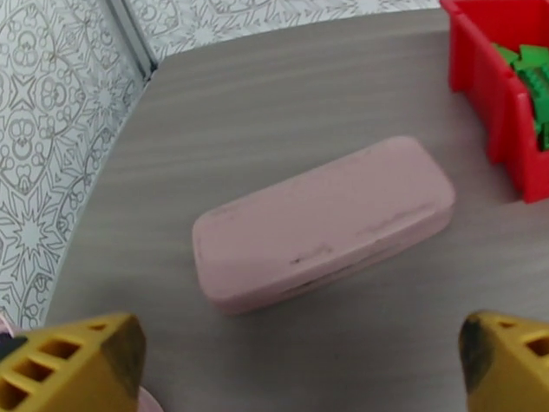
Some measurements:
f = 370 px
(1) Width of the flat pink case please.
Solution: 6.9 centimetres
